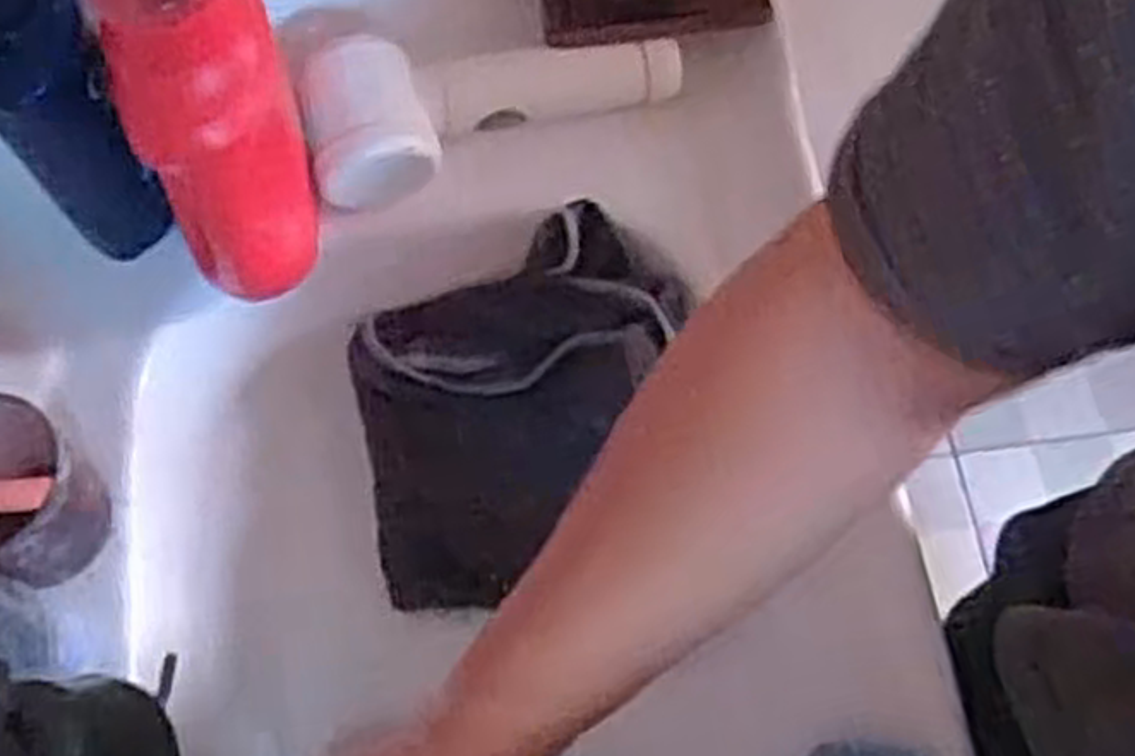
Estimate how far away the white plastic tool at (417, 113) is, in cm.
63.7
